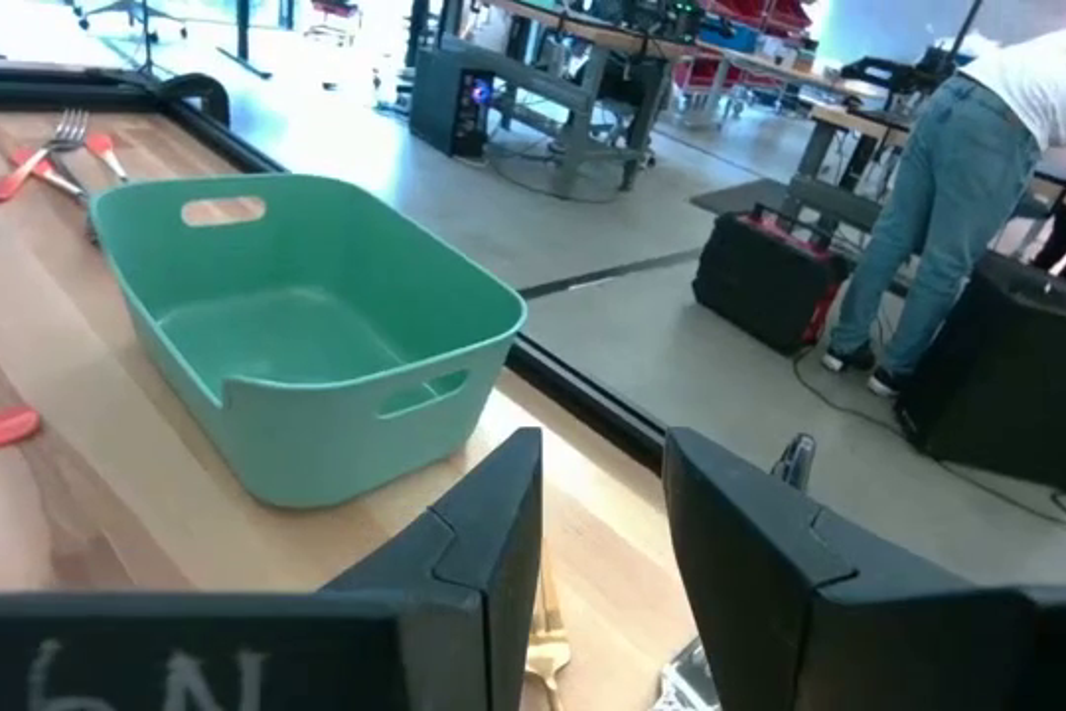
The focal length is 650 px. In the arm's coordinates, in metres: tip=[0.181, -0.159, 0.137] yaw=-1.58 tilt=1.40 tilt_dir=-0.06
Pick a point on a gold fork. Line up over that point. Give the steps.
Gold fork: at (549, 638)
Where the gripper would land: below the image
Gap right in the image: about 0.022 m
Gap up in the image: about 0.072 m
Image right, in the arm's axes = (cos(yaw), sin(yaw)) = (cos(-1.58), sin(-1.58)) = (-0.009, -1.000)
Image up, in the arm's axes = (-sin(yaw), cos(yaw)) = (1.000, -0.009)
Move = gap right * image right + gap up * image up = 0.022 * (-0.009, -1.000) + 0.072 * (1.000, -0.009) = (0.072, -0.023) m
Target = tip + move = (0.181, -0.159) + (0.072, -0.023) = (0.253, -0.182) m
Length of the move = sqrt(0.072^2 + (-0.023)^2) = 0.076 m
Lined up before the move (within 0.02 m)? 0.076 >= 0.02, so no
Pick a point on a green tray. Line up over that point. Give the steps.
Green tray: at (326, 326)
Where the gripper would land: below the image
Gap right in the image: about -0.116 m
Gap up in the image: about 0.250 m
Image right, in the arm's axes = (cos(yaw), sin(yaw)) = (cos(-1.58), sin(-1.58)) = (-0.009, -1.000)
Image up, in the arm's axes = (-sin(yaw), cos(yaw)) = (1.000, -0.009)
Move = gap right * image right + gap up * image up = -0.116 * (-0.009, -1.000) + 0.250 * (1.000, -0.009) = (0.251, 0.114) m
Target = tip + move = (0.181, -0.159) + (0.251, 0.114) = (0.432, -0.045) m
Length of the move = sqrt(0.251^2 + 0.114^2) = 0.276 m
Lined up before the move (within 0.02 m)? 0.276 >= 0.02, so no
